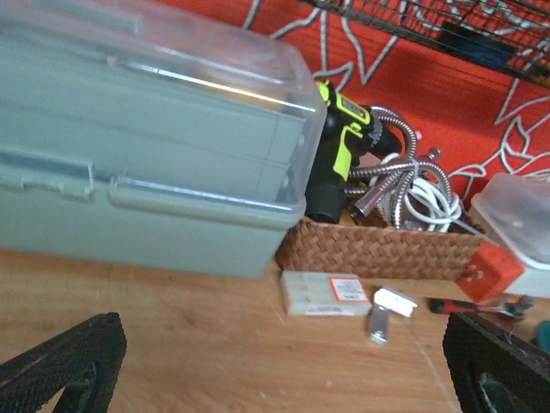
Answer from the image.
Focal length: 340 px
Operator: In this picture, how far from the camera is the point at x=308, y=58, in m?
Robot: roughly 0.459 metres
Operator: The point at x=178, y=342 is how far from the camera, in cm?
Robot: roughly 29.8 centimetres
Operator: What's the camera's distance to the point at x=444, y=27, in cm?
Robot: roughly 44.1 centimetres
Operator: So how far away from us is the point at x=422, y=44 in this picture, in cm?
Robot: roughly 42.7 centimetres
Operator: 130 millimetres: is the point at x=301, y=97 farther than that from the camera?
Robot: yep
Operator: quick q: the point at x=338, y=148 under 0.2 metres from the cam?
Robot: nope
